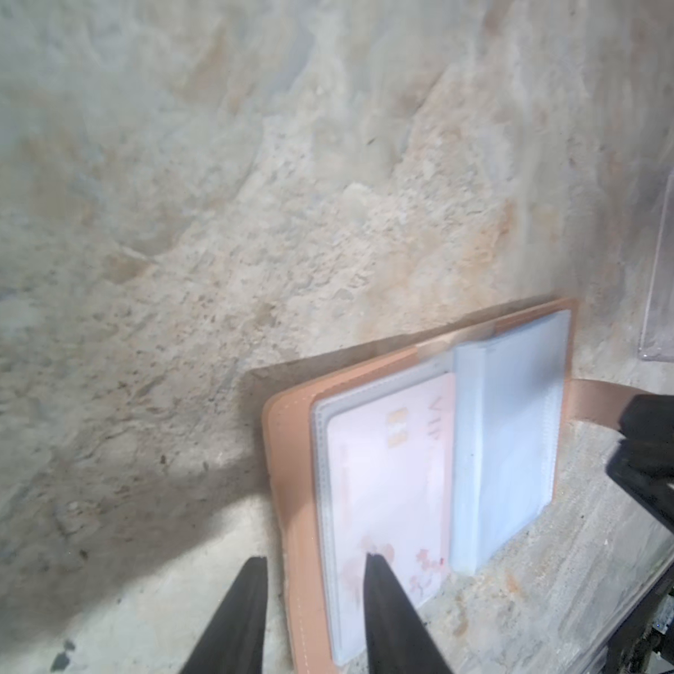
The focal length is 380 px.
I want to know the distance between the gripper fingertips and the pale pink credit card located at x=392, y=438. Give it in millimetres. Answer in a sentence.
Measured from the fingertips, the pale pink credit card located at x=392, y=438 is 43 mm away.

